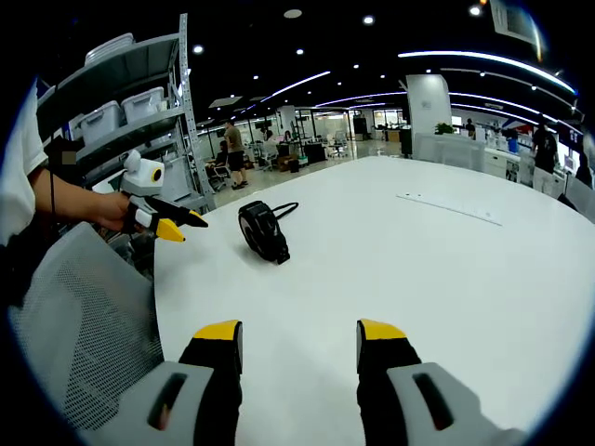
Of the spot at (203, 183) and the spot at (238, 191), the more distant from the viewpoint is the spot at (238, 191).
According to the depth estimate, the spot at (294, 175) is 404.9 centimetres from the camera.
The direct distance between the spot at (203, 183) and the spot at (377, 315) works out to 103.2 centimetres.
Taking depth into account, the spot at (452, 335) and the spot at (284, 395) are 17.1 centimetres apart.
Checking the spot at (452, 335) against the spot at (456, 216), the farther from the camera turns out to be the spot at (456, 216).
